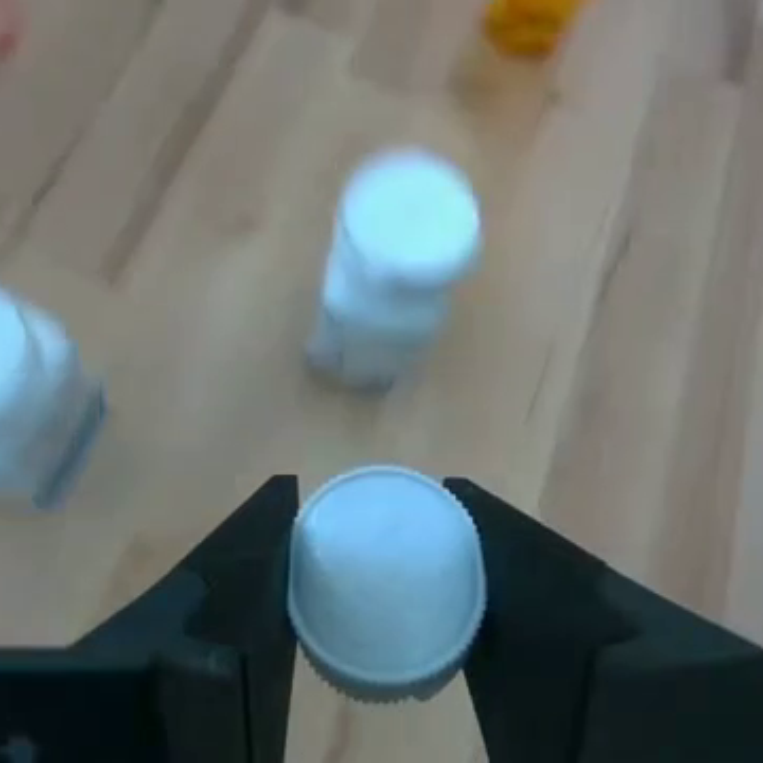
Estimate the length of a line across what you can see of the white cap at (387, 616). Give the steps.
Real span ≈ 2.8 cm
Endpoints: (387, 467), (387, 700)
Span in the image = 700 - 467 = 233 px
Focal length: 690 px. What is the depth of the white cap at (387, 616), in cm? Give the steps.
Depth = focal length · real span / span in the image = 690 · 2.8 / 233 = 8.3 cm
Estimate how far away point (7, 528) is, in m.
0.23
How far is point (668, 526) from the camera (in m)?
0.26
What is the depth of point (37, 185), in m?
0.27
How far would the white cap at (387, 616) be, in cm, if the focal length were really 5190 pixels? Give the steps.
Depth = focal length · real span / span in the image = 5190 · 2.8 / 233 = 62.4 cm
